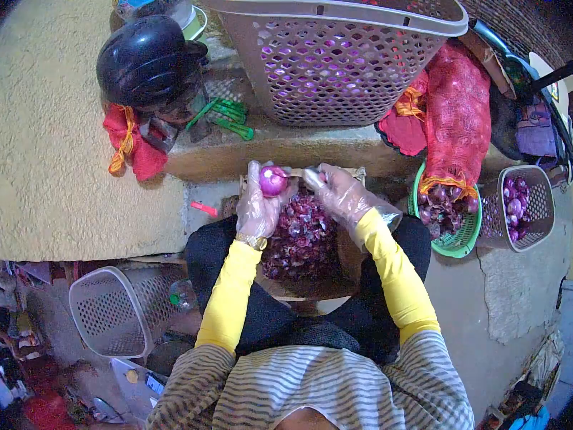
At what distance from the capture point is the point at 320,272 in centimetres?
81.9

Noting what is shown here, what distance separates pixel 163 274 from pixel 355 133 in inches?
31.08

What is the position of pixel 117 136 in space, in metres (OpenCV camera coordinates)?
(-0.443, -0.207, 0.430)

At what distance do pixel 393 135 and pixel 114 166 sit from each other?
0.765m

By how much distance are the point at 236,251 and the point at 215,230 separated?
1.065 feet

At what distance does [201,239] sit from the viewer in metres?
0.667

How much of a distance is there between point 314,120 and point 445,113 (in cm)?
40.0

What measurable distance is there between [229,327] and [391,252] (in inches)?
11.88

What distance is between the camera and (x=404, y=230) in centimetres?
39.0

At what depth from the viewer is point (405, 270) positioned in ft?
1.050

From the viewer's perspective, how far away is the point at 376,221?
0.333 metres

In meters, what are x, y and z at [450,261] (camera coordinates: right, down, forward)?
(0.821, 0.233, 0.865)

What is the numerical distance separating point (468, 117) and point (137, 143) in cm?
94.3

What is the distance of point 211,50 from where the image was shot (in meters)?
0.618

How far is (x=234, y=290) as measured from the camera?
36.1 centimetres

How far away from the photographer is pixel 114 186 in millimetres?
484

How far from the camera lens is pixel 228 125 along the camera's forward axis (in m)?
0.575

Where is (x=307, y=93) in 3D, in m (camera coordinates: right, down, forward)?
(0.042, -0.240, 0.392)
